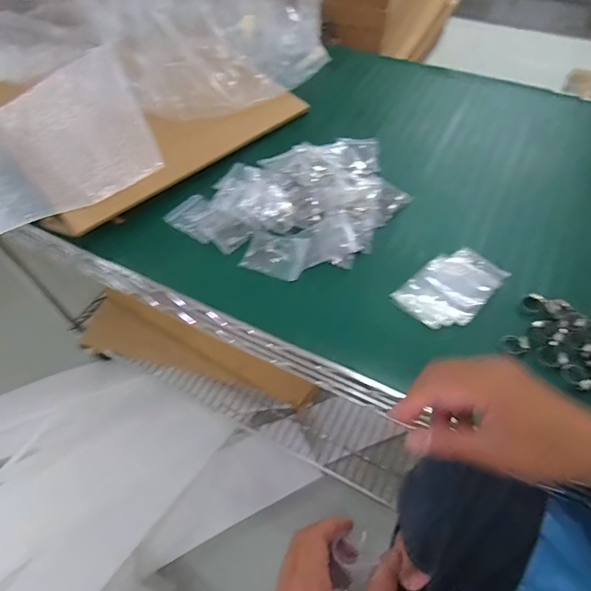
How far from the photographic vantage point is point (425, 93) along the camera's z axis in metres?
0.711

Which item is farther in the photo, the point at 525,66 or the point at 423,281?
the point at 525,66

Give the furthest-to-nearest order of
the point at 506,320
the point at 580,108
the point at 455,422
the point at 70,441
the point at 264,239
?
the point at 70,441
the point at 580,108
the point at 264,239
the point at 506,320
the point at 455,422

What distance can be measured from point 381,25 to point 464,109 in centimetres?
64.3

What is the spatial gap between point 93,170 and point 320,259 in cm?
31.8

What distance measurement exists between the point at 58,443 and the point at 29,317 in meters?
1.329

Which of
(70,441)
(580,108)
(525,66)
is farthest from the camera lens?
(525,66)

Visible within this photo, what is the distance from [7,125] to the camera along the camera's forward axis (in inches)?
22.17

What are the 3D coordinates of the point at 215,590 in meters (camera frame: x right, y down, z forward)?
(-0.169, 0.625, 0.891)

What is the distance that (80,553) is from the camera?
0.945 m

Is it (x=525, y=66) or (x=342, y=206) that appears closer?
(x=342, y=206)

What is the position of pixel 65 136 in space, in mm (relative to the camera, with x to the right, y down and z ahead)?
(-303, -209, 555)

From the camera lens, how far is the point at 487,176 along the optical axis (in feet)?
1.987

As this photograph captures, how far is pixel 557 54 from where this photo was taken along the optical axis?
1695 mm

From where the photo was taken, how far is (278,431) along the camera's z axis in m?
0.868

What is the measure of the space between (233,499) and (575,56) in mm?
2029

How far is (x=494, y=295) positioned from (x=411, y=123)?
14.03 inches

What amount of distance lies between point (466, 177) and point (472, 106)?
15.7 centimetres

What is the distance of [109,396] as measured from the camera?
41.00 inches

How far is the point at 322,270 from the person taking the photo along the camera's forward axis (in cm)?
50.4

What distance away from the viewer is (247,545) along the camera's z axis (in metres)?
0.969

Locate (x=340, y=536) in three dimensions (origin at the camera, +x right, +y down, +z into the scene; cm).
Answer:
(3.7, 19.7, 34.3)

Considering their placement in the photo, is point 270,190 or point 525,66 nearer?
point 270,190
